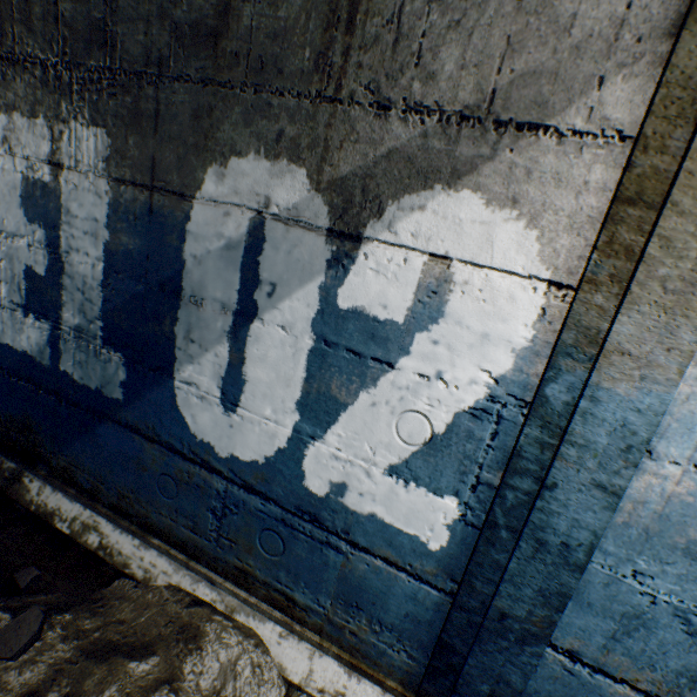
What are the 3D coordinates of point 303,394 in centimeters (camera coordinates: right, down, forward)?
(-15, 15, 124)

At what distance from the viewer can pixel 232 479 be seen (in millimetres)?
1426

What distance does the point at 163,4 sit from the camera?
1.15 m

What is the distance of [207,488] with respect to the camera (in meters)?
1.49

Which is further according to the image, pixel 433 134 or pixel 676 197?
pixel 433 134

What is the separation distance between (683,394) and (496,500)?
51 cm

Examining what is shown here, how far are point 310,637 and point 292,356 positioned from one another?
107cm

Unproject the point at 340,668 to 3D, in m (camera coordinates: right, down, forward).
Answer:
(-0.03, 1.16, 1.37)

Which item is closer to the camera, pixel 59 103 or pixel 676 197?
pixel 676 197

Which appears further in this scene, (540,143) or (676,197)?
(540,143)

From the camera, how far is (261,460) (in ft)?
4.46

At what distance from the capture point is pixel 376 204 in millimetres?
1035

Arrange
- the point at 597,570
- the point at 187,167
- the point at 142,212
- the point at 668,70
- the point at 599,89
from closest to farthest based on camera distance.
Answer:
the point at 668,70
the point at 599,89
the point at 597,570
the point at 187,167
the point at 142,212

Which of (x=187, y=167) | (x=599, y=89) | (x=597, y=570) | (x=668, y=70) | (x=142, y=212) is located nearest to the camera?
(x=668, y=70)

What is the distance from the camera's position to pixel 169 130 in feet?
4.06

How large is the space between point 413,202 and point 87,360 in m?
1.48

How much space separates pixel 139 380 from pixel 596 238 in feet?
5.25

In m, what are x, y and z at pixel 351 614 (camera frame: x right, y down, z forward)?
(0.01, 0.94, 1.34)

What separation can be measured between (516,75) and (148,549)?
2.11 m

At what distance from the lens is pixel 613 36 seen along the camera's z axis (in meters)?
0.78

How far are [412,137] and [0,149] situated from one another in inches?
67.8

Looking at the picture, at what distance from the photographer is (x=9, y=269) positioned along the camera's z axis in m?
1.68

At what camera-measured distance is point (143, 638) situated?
1.40 meters
